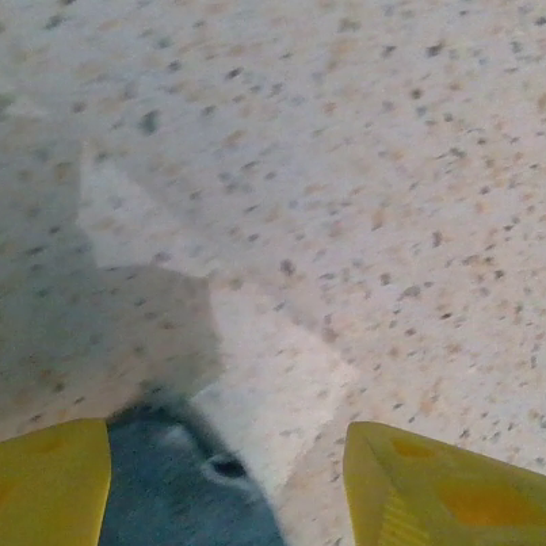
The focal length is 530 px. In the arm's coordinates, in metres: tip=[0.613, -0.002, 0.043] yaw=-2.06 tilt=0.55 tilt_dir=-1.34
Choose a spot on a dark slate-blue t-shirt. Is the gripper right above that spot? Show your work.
Dark slate-blue t-shirt: at (180, 514)
Spot straight below the gripper: (179, 397)
Gap right in the picture ≈ -0.001 m
Gap up in the picture ≈ -0.026 m
Picture right, in the arm's axes = (cos(yaw), sin(yaw)) = (cos(-2.06), sin(-2.06)) = (-0.470, -0.883)
Picture up, in the arm's axes = (-sin(yaw), cos(yaw)) = (0.883, -0.470)
Move = gap right × picture right + gap up × picture up = -0.001 × (-0.470, -0.883) + (-0.026) × (0.883, -0.470) = (-0.022, 0.013) m
Target = tip + move = (0.613, -0.002) + (-0.022, 0.013) = (0.591, 0.011) m
Distance to move = √((-0.022)² + 0.013²) = 0.026 m
Lined up (within 0.02 m)? 0.026 ≥ 0.02, so no
